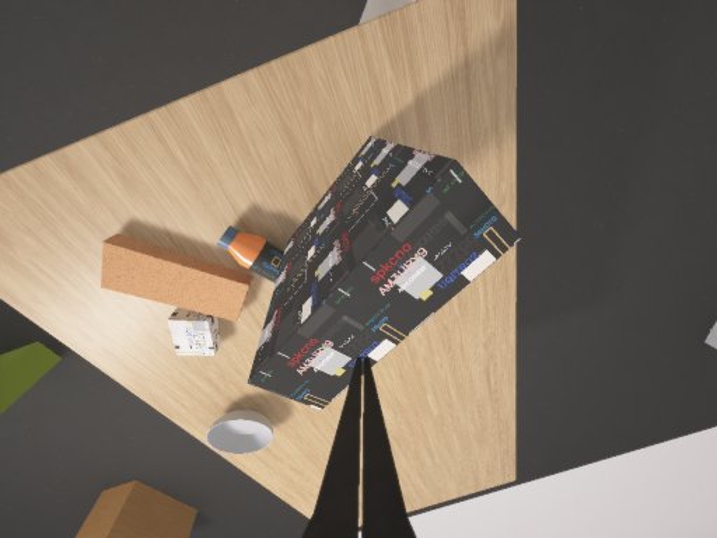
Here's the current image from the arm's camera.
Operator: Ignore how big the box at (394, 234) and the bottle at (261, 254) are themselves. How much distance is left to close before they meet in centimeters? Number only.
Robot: 0.8
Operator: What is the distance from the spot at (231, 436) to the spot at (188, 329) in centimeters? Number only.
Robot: 32.9
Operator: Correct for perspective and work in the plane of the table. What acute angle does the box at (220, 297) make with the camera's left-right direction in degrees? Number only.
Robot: 26
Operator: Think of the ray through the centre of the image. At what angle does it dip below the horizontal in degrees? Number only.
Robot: 59
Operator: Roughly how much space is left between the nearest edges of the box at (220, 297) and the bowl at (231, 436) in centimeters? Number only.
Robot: 23.6
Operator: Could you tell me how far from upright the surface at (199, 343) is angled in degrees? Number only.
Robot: 90
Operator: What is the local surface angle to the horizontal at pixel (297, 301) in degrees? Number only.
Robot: 90
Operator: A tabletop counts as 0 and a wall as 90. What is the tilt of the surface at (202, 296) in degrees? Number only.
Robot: 0
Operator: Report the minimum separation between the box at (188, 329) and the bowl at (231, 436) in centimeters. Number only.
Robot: 16.6
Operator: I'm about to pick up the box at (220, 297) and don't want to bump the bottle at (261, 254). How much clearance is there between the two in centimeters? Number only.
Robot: 2.5
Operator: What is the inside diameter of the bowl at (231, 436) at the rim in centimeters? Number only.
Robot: 12.5
